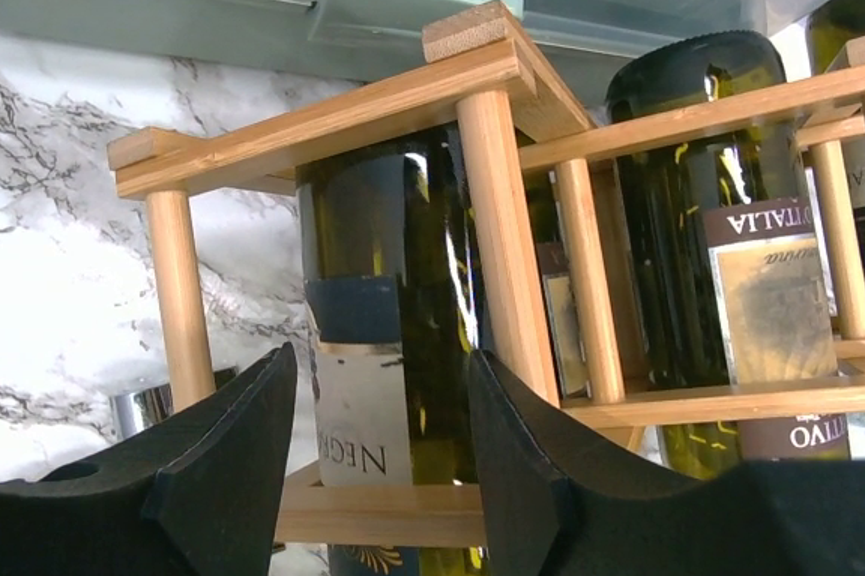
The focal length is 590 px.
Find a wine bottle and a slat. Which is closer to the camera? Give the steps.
Wine bottle: at (852, 14), depth ≈ 29.9 cm
Slat: at (412, 101), depth ≈ 13.7 cm
Comparison: 13.7 < 29.9
Closer to the camera: slat
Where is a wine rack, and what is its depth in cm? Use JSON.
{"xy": [485, 77], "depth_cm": 13.0}
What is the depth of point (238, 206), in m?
0.344
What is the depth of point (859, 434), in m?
0.505
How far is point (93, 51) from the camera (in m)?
0.323
